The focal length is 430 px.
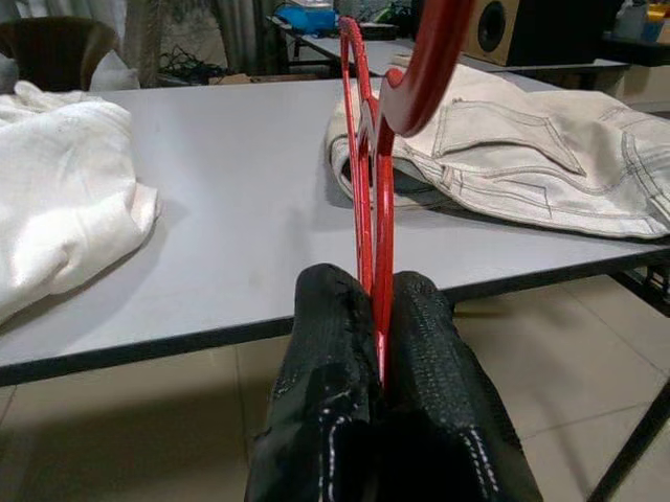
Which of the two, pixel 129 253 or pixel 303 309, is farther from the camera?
pixel 129 253

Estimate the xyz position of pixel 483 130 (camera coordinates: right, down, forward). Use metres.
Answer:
(0.161, -0.132, 0.462)

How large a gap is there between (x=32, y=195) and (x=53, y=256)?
4.5 centimetres

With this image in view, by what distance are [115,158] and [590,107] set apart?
0.54 metres

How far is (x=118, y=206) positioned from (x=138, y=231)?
0.074ft

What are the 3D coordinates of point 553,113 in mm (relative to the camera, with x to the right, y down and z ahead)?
(275, -174, 532)

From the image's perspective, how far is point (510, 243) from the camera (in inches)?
13.35

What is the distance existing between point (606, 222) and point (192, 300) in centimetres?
33.9

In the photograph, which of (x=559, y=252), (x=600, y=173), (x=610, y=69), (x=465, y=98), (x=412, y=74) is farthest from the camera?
(x=610, y=69)

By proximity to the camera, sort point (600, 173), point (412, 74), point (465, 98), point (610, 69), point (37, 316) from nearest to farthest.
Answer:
point (412, 74), point (37, 316), point (600, 173), point (465, 98), point (610, 69)

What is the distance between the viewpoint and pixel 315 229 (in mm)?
355

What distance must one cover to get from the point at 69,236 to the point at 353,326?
10.76 inches

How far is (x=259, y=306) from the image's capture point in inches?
10.73

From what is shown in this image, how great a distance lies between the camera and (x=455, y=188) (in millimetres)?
373

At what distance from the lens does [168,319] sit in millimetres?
260

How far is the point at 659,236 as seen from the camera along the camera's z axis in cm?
33.3

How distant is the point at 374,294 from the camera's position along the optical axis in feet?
0.27

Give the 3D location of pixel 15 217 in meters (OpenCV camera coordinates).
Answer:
(-0.200, -0.021, 0.258)

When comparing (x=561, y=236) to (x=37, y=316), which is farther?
(x=561, y=236)

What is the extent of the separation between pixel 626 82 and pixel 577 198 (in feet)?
3.14

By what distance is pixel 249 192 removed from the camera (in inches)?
16.17

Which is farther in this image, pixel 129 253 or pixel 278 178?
pixel 278 178

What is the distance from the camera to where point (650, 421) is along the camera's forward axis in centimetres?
68.6
